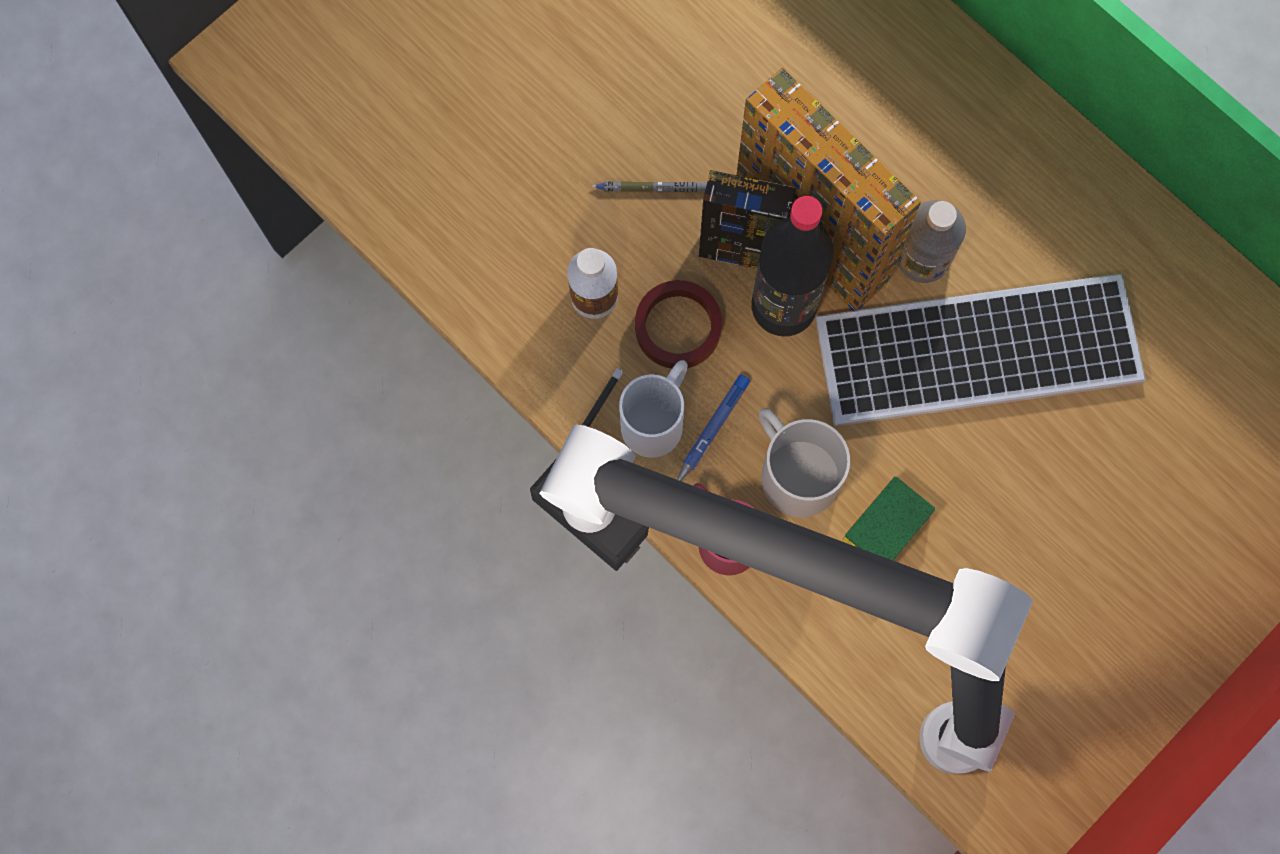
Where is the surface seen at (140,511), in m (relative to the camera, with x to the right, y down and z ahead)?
(-0.769, 0.130, 2.613)

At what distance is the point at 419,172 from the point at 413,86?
111 mm

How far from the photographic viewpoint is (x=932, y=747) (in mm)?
1809

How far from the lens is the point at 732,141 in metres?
2.016

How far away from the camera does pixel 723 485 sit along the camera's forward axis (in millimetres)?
1915

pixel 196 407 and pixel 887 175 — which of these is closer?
pixel 887 175

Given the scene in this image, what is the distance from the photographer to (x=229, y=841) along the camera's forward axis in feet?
8.179

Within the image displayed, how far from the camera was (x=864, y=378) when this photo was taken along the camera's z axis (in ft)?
6.324

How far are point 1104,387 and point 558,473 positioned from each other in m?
0.812

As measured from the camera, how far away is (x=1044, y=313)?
76.53 inches

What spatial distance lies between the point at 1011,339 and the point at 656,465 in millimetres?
430

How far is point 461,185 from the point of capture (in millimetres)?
2005

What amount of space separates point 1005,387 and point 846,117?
37.8cm

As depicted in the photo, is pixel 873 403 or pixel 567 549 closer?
pixel 873 403

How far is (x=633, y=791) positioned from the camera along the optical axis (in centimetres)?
250.6

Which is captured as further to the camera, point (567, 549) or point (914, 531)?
point (567, 549)

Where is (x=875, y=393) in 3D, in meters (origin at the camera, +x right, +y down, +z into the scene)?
(0.267, -0.038, 1.924)
